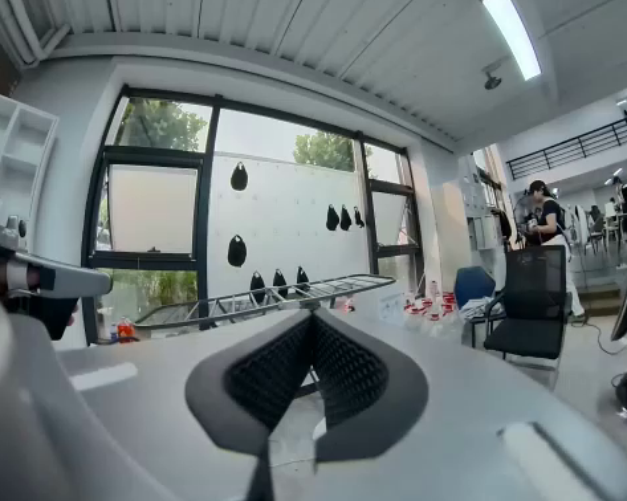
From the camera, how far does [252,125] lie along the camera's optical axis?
1.678 metres

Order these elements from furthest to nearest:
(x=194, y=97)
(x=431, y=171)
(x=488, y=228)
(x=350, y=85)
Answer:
(x=431, y=171) → (x=488, y=228) → (x=350, y=85) → (x=194, y=97)

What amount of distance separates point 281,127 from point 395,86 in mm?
1410

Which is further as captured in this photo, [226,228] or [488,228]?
[488,228]

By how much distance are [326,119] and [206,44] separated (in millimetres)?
1443

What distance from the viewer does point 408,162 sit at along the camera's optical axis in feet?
8.522

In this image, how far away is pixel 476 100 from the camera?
67.64 inches

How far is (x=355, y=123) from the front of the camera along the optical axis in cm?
204.1

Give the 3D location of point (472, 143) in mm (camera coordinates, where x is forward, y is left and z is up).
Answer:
(2601, -2794, 1732)

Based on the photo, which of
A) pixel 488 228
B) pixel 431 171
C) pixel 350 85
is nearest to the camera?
pixel 350 85

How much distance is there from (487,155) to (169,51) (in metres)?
7.829

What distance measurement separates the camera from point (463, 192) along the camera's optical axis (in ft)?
6.633

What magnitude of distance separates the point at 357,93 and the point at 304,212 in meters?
1.443

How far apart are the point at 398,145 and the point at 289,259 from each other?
90.37 inches

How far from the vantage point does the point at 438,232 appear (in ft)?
7.710

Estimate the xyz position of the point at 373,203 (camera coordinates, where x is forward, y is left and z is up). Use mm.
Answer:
(2348, -734, 563)

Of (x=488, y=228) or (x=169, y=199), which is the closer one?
(x=169, y=199)

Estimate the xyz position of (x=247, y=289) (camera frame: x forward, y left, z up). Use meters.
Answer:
(1.646, 0.546, -0.334)

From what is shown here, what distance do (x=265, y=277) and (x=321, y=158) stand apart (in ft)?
4.467

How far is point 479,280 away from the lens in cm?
168.5

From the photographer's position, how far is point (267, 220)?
5.703ft

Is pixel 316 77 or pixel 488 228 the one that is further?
pixel 488 228

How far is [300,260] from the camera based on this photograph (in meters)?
1.874
